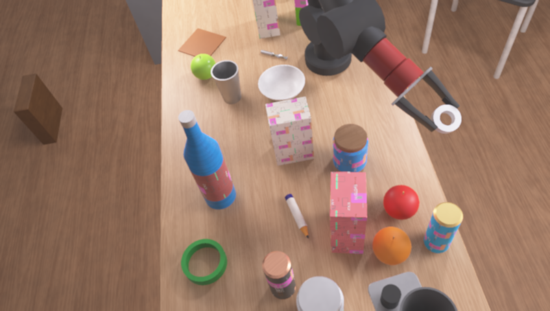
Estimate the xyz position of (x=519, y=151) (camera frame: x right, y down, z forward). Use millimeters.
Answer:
(1084, -16, 2056)

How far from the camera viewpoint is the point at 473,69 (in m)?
2.36

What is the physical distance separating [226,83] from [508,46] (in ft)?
5.11

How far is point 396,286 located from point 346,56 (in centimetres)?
72.0

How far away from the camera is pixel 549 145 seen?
2.06 m

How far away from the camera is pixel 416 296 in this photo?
26.75 inches

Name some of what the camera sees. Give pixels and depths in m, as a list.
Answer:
- cup (229, 85): 1.195 m
- bowl (281, 82): 1.286 m
- cylinder (390, 297): 0.730 m
- marker (296, 214): 1.036 m

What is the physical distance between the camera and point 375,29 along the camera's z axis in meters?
0.96

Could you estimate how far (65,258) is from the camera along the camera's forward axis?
2.02 metres

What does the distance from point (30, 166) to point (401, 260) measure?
205.2 cm

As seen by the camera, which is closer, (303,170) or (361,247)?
(361,247)

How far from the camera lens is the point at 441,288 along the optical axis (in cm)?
92.7

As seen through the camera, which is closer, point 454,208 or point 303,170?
point 454,208

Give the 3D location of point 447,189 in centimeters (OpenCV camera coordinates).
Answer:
(74.1, 14.7, 199.3)

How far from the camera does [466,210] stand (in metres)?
1.93

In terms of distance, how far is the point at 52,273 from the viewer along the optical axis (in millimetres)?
1985

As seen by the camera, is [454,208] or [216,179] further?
[216,179]

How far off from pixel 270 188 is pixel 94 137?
1593 millimetres
